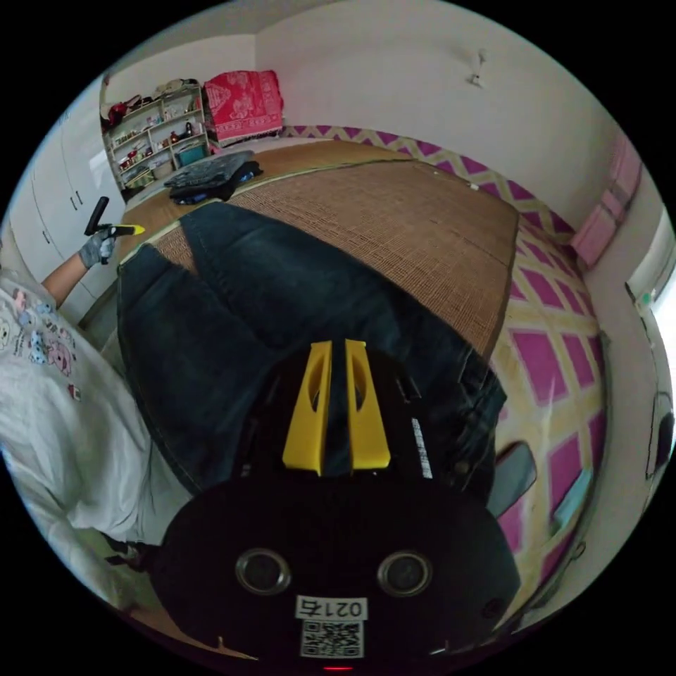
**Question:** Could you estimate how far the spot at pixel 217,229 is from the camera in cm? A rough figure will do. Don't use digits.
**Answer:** Fifty-six centimetres.

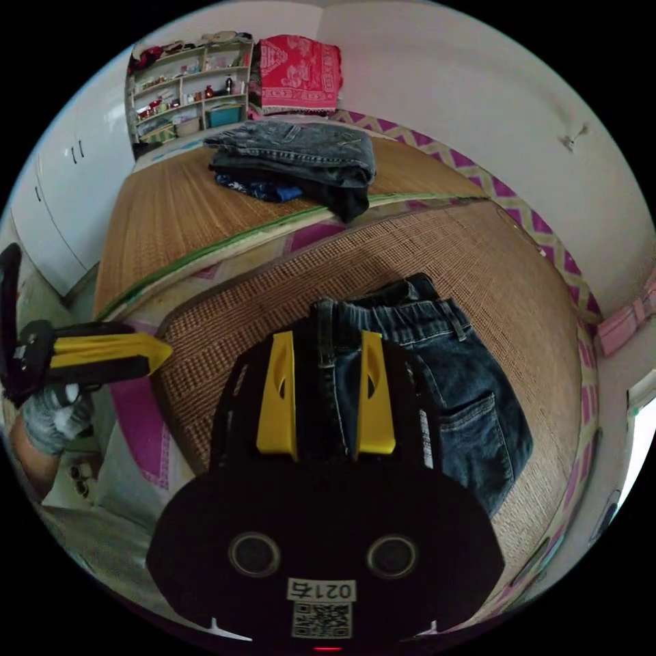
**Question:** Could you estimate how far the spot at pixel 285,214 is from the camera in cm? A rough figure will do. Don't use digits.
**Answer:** Forty centimetres.

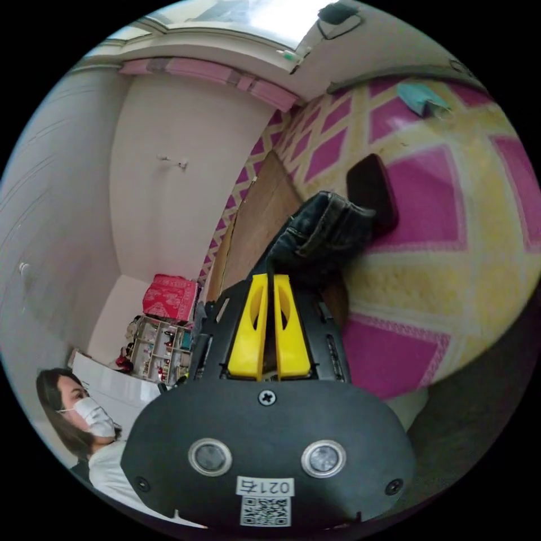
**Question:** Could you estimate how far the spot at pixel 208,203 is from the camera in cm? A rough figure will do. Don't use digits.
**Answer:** Two hundred forty-eight centimetres.

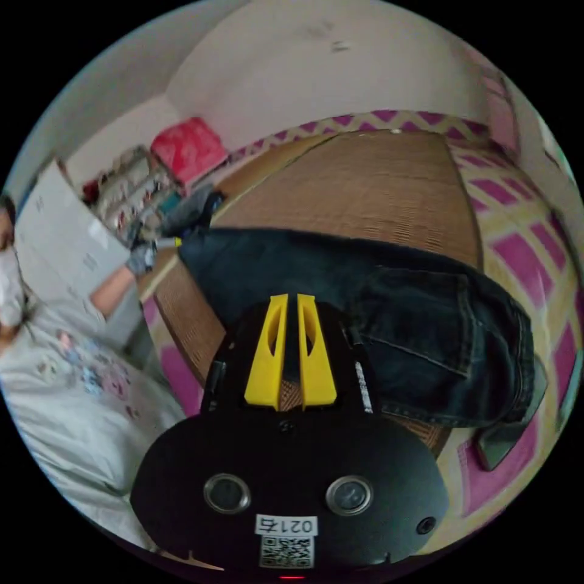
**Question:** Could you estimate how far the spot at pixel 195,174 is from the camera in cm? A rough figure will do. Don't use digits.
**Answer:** Two hundred forty-five centimetres.

